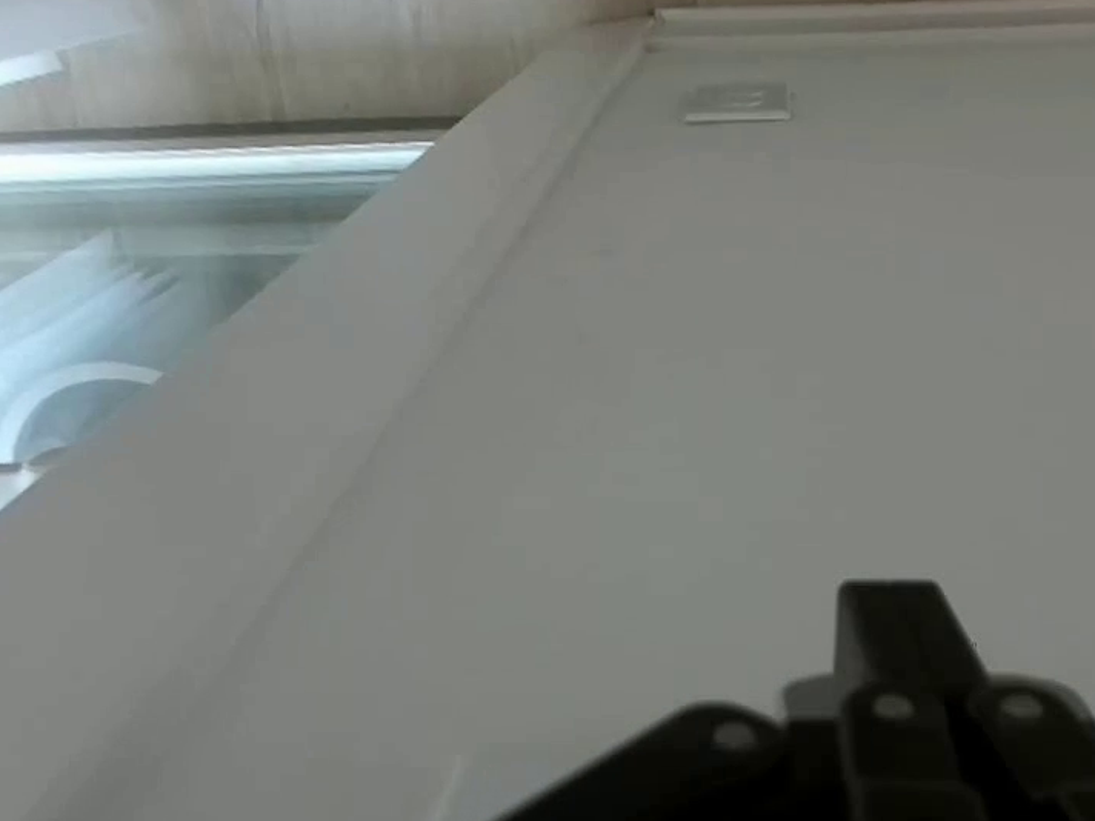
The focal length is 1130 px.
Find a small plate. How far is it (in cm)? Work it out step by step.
Location: (737, 103)
Edge pixels: (683, 105), (789, 102)
Size in the image = √((789 − 683)² + (105 − 102)²) = 106 px
Physical size ≈ 7.4 cm
Distance = focal length × physical size ÷ size in the image = 1130 × 7.4 ÷ 106 = 78.9 cm
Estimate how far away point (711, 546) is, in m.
0.286
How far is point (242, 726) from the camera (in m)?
0.232
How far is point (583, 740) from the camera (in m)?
0.225
